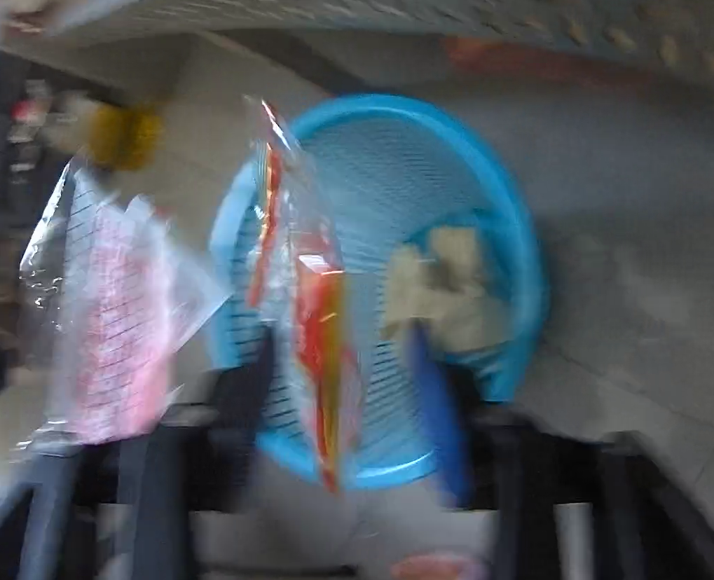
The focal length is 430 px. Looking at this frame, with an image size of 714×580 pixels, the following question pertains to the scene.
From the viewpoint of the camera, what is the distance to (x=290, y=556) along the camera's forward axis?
570 millimetres

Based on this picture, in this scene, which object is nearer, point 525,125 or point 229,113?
point 525,125

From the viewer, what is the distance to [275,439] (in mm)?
265

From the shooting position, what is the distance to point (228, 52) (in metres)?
0.738

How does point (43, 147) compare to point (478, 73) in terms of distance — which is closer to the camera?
point (478, 73)

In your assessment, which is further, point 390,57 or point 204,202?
point 204,202

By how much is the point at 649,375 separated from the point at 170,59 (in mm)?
1070

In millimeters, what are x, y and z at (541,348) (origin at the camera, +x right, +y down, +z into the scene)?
(179, 61, 391)

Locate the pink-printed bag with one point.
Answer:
(118,302)

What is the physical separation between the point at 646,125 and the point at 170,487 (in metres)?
0.448

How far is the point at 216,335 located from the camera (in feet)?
1.081

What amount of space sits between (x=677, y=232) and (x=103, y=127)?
1.056 metres

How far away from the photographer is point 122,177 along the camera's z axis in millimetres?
1001

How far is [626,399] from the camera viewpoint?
0.338m

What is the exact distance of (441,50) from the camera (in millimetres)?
460

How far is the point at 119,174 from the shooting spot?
1.019m

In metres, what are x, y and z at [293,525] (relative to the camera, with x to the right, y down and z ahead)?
(-0.091, 0.355, 0.572)

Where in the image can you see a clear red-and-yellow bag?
(321, 323)

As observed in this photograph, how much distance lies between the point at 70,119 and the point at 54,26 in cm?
34.3
